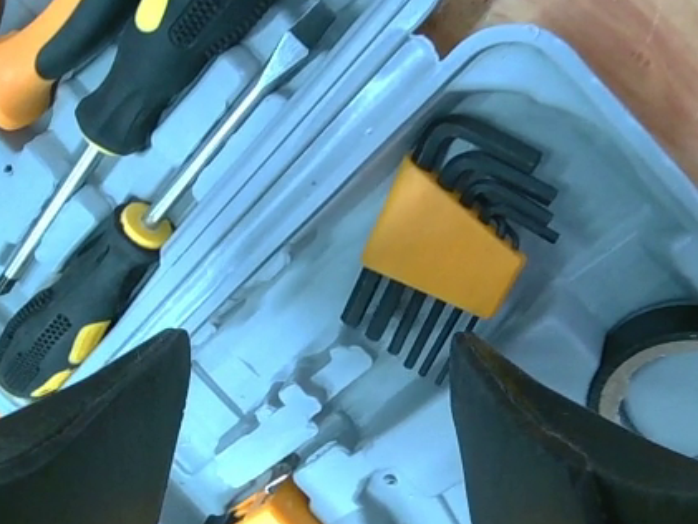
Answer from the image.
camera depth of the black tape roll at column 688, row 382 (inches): 5.5
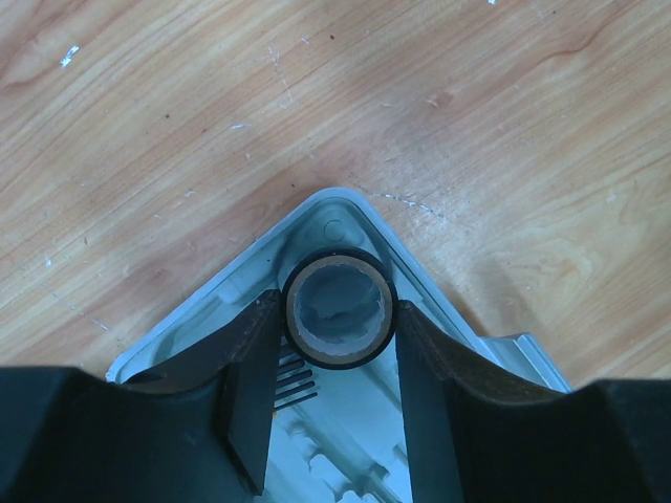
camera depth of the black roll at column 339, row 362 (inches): 5.5
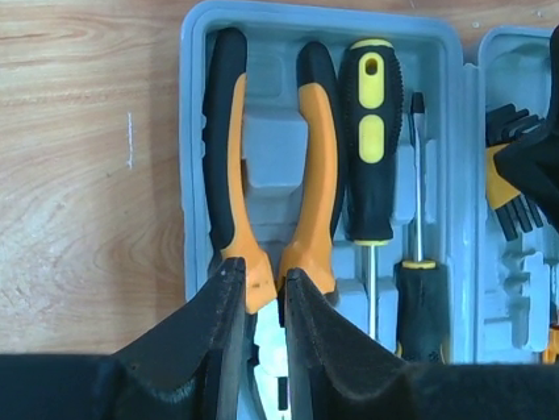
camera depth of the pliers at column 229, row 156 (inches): 7.5
